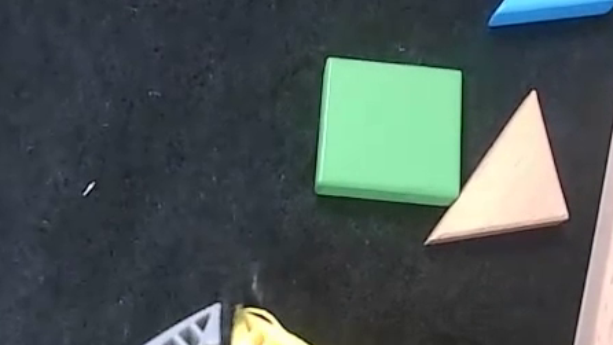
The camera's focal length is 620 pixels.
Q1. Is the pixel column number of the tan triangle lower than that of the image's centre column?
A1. no

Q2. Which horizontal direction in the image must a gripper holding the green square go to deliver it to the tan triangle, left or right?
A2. right

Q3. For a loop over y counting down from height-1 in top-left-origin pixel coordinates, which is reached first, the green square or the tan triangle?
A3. the tan triangle

